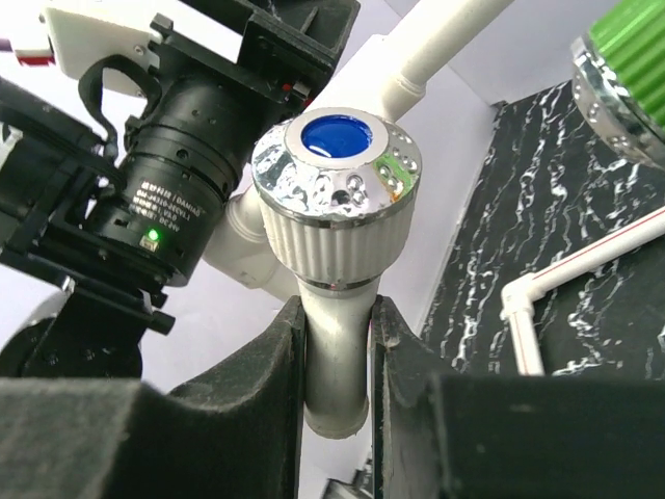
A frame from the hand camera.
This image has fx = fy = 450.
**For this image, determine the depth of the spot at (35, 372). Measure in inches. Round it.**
8

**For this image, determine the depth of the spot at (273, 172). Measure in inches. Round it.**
4

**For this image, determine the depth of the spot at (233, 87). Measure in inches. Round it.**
10

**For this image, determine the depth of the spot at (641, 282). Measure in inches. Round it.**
17

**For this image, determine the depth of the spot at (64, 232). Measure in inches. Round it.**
8

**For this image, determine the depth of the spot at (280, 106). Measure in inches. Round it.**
10

